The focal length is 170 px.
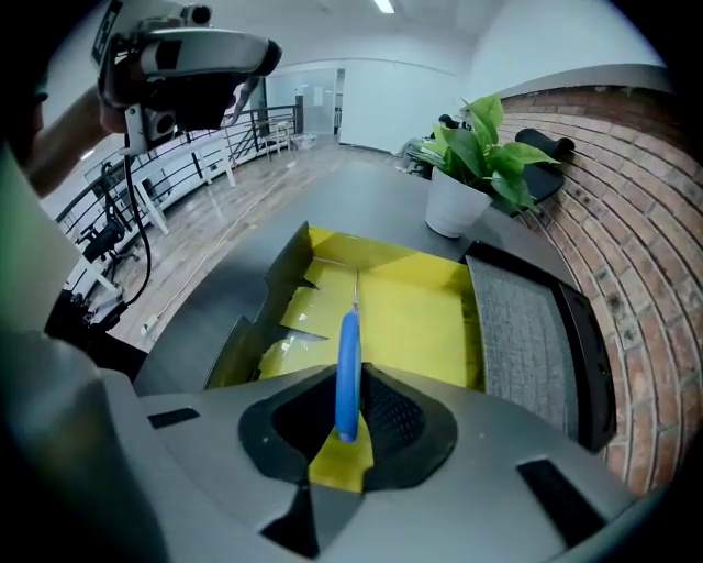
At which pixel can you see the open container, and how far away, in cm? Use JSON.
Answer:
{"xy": [424, 312], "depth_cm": 17.2}

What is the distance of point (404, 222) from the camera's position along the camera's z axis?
277mm

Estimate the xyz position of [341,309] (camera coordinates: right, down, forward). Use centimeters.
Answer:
(-1.1, 2.7, 16.9)

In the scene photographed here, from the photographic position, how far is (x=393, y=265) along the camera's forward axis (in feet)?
0.598

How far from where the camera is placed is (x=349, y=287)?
0.606ft

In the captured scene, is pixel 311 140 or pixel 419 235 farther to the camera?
pixel 311 140

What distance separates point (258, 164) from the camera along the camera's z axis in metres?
2.390

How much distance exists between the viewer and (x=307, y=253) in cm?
18.2

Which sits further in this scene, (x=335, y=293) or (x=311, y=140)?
(x=311, y=140)

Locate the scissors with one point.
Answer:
(347, 342)

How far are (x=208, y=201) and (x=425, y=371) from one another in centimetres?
270.1

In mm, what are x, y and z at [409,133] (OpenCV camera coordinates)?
(1176, -3081, 2626)

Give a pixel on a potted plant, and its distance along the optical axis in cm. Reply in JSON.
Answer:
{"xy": [473, 164], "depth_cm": 14.4}

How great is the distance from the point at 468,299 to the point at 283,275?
216 mm

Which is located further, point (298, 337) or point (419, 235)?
point (419, 235)

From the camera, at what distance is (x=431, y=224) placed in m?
0.271

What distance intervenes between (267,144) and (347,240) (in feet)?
13.410

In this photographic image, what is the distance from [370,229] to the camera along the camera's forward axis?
0.256 meters

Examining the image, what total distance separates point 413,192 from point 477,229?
16.9 centimetres

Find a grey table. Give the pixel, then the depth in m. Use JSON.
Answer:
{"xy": [364, 202], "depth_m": 0.304}

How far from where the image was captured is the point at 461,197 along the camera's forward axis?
197 mm
